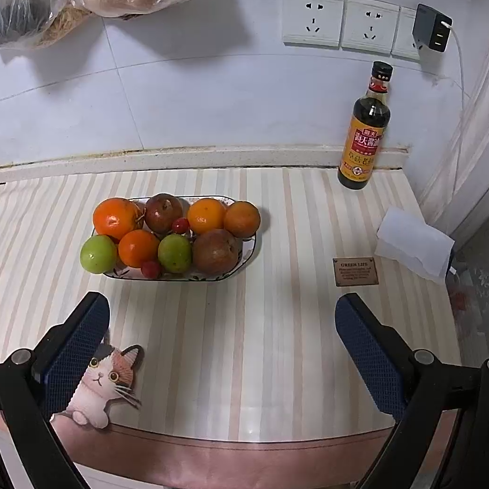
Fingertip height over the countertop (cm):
27.5
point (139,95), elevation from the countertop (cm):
16.7
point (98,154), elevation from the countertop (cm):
4.2
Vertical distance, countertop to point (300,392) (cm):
0.0
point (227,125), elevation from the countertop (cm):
9.2
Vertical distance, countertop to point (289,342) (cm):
0.0
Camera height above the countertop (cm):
40.1
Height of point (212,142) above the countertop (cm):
5.2
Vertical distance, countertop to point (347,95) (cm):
15.9
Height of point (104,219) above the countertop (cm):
7.2
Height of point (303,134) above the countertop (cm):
7.0
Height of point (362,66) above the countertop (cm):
21.9
